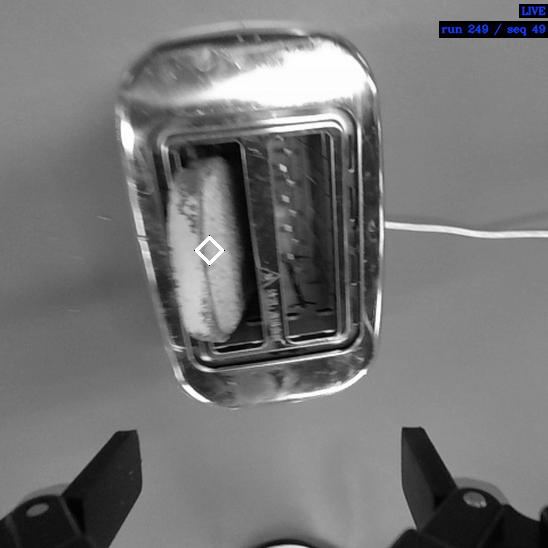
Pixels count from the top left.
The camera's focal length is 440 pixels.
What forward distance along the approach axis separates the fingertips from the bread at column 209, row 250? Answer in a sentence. The bread at column 209, row 250 is 8.6 cm ahead.
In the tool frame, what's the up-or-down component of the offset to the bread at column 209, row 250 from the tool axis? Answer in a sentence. Moving 6.4 cm up aligns it.
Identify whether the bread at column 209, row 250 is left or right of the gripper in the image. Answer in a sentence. For the bread at column 209, row 250, it's left.
